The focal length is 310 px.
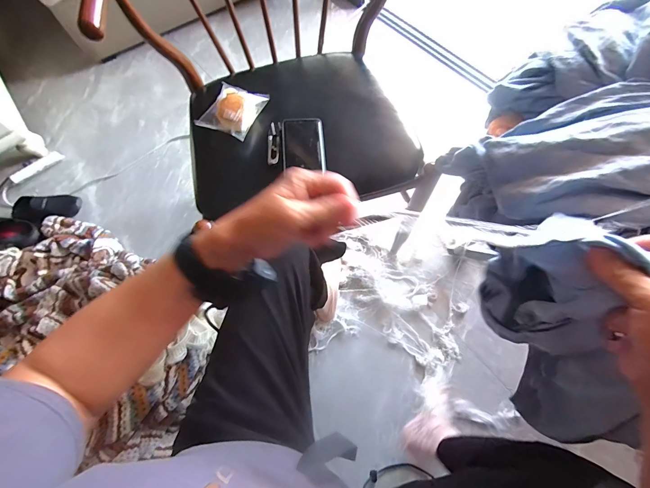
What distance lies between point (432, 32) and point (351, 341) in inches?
59.30

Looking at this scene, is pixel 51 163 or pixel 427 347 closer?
pixel 427 347

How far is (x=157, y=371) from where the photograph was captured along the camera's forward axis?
721 millimetres

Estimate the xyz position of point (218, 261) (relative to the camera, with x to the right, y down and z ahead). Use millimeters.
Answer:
(-94, 16, 276)

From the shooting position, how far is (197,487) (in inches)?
8.05

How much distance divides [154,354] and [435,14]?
180.5cm

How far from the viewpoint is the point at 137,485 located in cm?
19.3

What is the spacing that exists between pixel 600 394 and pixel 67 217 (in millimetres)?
1308

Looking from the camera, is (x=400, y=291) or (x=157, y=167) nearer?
(x=400, y=291)

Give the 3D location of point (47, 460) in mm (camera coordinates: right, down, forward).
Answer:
(-162, 126, 183)

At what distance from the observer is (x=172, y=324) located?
28.7 centimetres

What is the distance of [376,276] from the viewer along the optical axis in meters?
0.91

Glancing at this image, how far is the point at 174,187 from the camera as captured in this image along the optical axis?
1.07m

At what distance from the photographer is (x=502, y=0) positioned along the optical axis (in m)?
1.43

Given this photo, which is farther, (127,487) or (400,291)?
(400,291)

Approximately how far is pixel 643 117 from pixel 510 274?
0.22 m

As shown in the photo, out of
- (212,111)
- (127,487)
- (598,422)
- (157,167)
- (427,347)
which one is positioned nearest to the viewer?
(127,487)

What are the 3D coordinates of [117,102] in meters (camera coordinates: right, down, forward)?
(-0.792, -0.541, 1.198)

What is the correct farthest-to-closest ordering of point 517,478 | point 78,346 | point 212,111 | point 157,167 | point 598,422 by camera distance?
1. point 157,167
2. point 212,111
3. point 517,478
4. point 598,422
5. point 78,346

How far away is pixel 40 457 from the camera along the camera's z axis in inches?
7.16

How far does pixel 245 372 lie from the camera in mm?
439

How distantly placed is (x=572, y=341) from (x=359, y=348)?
0.58m

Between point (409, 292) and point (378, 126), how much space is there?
0.48 meters
